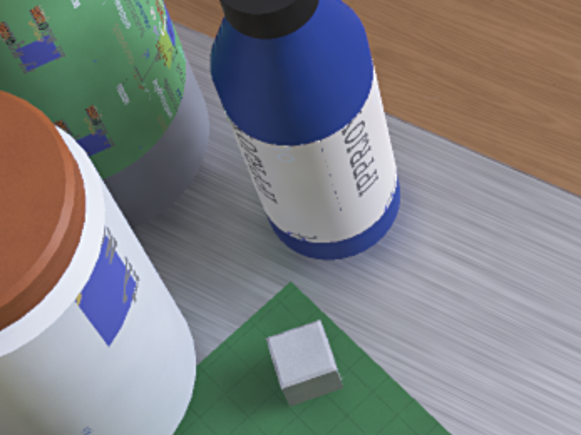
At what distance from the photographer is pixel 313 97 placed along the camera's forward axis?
0.457 m

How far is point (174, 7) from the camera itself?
1736 mm

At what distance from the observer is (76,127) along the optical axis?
0.503m

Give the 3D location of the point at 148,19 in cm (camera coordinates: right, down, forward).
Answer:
(-4.8, -6.7, 50.1)

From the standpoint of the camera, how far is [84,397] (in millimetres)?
458

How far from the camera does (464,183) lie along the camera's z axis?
1.818ft

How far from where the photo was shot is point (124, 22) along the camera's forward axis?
0.485 meters

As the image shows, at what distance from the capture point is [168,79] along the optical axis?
0.528 m

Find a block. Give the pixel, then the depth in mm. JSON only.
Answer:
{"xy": [303, 363], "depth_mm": 509}

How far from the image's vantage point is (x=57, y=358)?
43.1 cm

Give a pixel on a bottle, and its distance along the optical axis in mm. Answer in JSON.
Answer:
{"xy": [302, 99], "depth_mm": 456}

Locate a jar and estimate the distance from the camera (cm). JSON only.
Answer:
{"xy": [2, 286], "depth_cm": 40.2}
